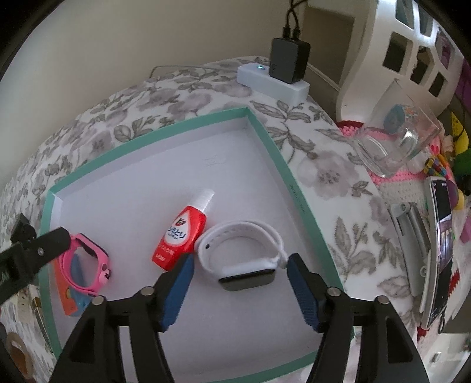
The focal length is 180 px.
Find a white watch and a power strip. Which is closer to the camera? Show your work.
White watch: pixel (255, 273), depth: about 10.0 cm
Power strip: pixel (252, 75), depth: about 21.9 cm
Comparison: 10.0 < 21.9
Answer: white watch
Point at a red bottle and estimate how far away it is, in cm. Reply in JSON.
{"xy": [177, 241], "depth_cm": 12.1}
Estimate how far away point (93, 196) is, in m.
0.164
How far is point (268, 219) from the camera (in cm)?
14.7
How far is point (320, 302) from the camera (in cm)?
6.3
